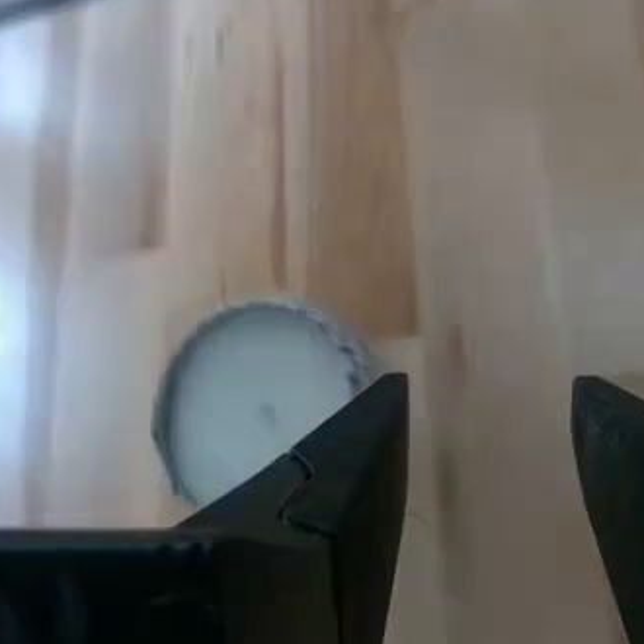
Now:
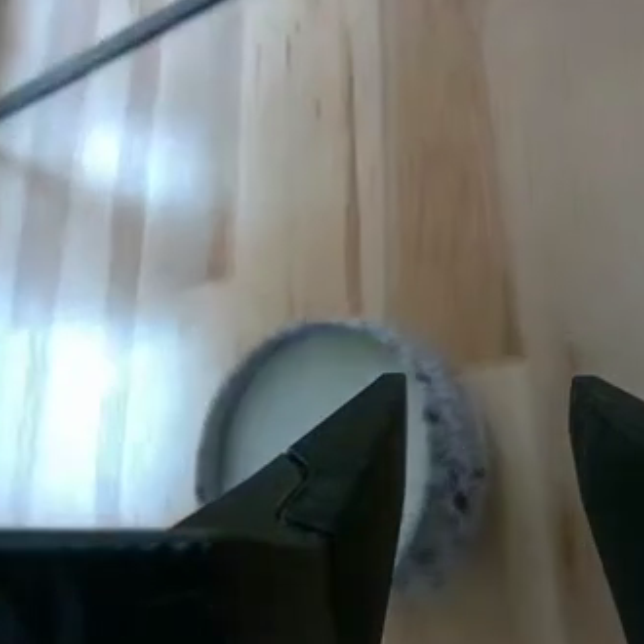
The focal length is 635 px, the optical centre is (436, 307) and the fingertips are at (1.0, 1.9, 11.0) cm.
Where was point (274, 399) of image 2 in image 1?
[221, 364]
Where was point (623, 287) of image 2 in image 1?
[498, 285]
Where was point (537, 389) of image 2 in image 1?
[429, 360]
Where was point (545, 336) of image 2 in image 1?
[438, 319]
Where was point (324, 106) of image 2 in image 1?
[255, 104]
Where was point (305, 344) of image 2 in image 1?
[244, 319]
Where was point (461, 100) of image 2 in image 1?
[379, 117]
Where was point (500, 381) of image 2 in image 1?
[400, 352]
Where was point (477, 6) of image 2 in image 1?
[394, 34]
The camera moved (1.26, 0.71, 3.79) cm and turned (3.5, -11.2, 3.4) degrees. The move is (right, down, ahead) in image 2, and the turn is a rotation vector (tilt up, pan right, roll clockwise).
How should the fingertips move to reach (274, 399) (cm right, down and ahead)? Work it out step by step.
Same point in image 1: (221, 364)
Lens distortion: small
Corrected for the turn = (221, 364) rotated by (-3.5, 11.2, -3.4) degrees = (356, 409)
Parallax in x = 356 - 274 = 82 px
Pixels from centre = 356 - 436 = -80 px
Depth = (focal length × move right - pixels from centre × move ahead) / parallax = (635 × 1.26 - (-80) × 3.79) / 82 = (800.1 - (-303.2)) / 82 = 1103.3 / 82 = 13.5 cm
Right of the camera = (x - centre x) × depth / focal length = (274 - 436) × 13.5 / 635 = -3.4 cm
Down from the camera = (y - centre y) × depth / focal length = (399 - 307) × 13.5 / 635 = 2.0 cm
From the fingertips = (right, down, depth) - fingertips = (-3.4, 2.0, 13.5) - (1.0, 1.9, 11.0) = (-4.4, 0.1, 2.5) cm
Would the fingertips close on that exact spot? no
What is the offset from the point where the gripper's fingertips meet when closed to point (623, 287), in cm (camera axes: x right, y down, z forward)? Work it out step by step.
Same point in image 1: (498, 285)
Lens distortion: small
Corrected for the turn = (498, 285) rotated by (-3.5, 11.2, -3.4) degrees = (627, 316)
Parallax in y = 316 - 287 = 29 px
Pixels from centre = 316 - 307 = 9 px
Depth = (focal length × move down - pixels from centre × move ahead) / parallax = (635 × 0.71 - 9 × 3.79) / 29 = (450.85 - 34.11) / 29 = 416.74 / 29 = 14.4 cm
Right of the camera = (x - centre x) × depth / focal length = (623 - 436) × 14.4 / 635 = 4.2 cm
Down from the camera = (y - centre y) × depth / focal length = (287 - 307) × 14.4 / 635 = -0.5 cm
From the fingertips = (right, down, depth) - fingertips = (4.2, -0.5, 14.4) - (1.0, 1.9, 11.0) = (3.2, -2.4, 3.4) cm
Would the fingertips close on that exact spot? no
